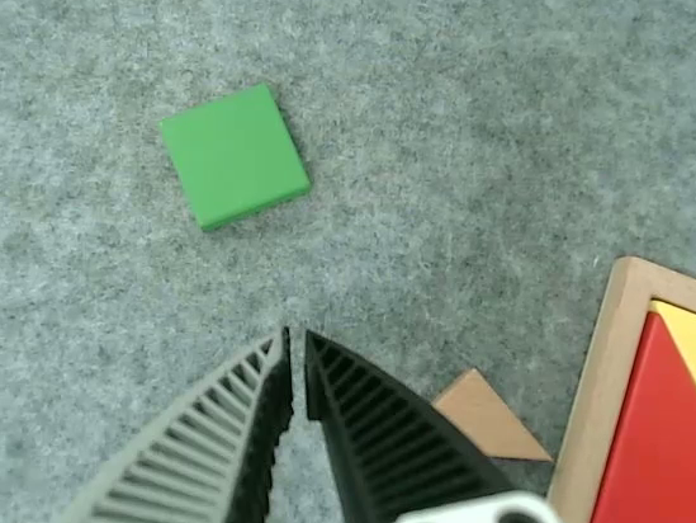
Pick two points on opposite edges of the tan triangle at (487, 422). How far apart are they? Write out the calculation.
Actual span ≈ 3.0 cm
Edges: (451, 383), (520, 459)
Span in pixels = √((520 - 451)² + (459 - 383)²) = 103 px
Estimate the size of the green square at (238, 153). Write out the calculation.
Actual span ≈ 3.6 cm
Edges: (179, 177), (290, 134)
Span in pixels = √((290 - 179)² + (177 - 134)²) = 119 px
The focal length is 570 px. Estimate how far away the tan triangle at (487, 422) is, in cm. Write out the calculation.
Depth = focal length × actual span / span in pixels = 570 × 3.0 / 103 = 16.6 cm
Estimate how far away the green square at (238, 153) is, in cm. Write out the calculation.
Depth = focal length × actual span / span in pixels = 570 × 3.6 / 119 = 17.2 cm
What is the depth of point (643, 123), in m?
0.190
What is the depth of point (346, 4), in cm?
19.1
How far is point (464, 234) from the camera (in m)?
0.179
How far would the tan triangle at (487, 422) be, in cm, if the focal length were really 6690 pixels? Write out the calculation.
Depth = focal length × actual span / span in pixels = 6690 × 3.0 / 103 = 194.9 cm
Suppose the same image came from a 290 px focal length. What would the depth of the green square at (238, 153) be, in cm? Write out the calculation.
Depth = focal length × actual span / span in pixels = 290 × 3.6 / 119 = 8.8 cm
